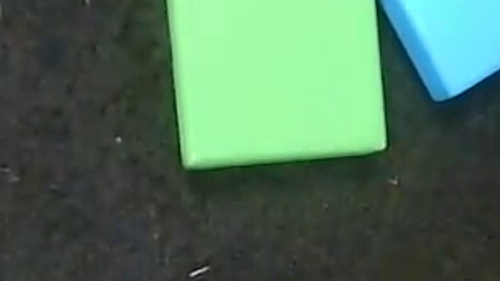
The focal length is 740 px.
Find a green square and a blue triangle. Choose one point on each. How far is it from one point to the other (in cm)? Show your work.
Green square: pixel (273, 28), depth ~ 13.0 cm
Blue triangle: pixel (468, 15), depth ~ 13.5 cm
Gap across the image ~ 3.6 cm
Depth gap = 13.5 - 13.0 = 0.5 cm
Distance = sqrt(gap across the image**2 + depth gap**2) = sqrt(3.6**2 + 0.5**2) = 3.6 cm
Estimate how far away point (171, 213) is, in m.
0.137
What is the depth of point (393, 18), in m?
0.138
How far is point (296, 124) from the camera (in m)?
0.130
